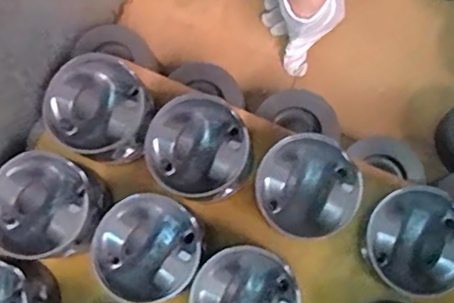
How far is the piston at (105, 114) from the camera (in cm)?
52.4
